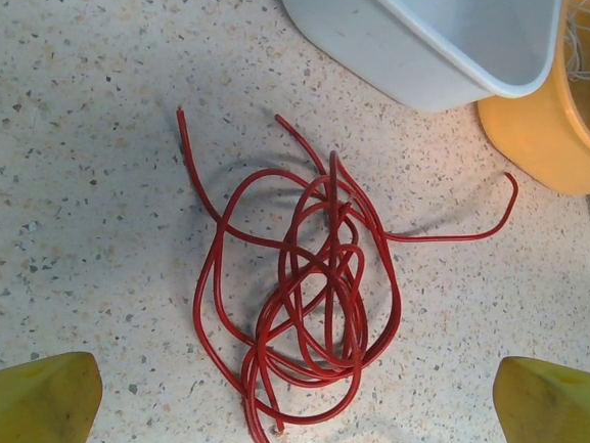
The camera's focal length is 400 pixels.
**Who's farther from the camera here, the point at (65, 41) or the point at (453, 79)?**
The point at (453, 79)

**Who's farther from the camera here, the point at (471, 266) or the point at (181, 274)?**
The point at (471, 266)

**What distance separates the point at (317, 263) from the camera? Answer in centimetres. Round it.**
18 centimetres

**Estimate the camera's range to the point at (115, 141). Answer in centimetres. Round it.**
17 centimetres

